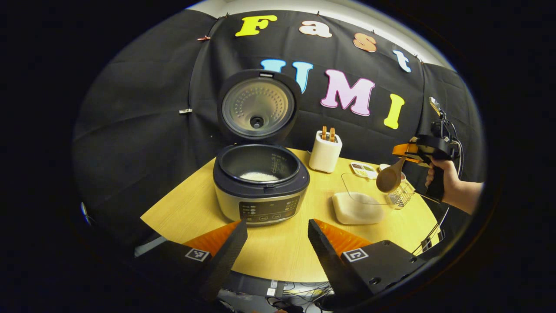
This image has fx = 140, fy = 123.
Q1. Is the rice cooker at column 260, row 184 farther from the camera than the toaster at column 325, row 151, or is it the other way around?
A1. It's the toaster.

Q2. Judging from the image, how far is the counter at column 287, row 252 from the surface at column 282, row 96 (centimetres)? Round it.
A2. I'd say 45 centimetres.

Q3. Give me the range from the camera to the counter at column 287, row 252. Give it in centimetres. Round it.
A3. The camera is 25 centimetres from the counter at column 287, row 252.

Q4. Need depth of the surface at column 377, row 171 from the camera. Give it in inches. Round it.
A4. It's about 27 inches away.

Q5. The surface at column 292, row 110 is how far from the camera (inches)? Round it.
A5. 15 inches.

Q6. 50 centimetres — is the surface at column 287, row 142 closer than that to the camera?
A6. no

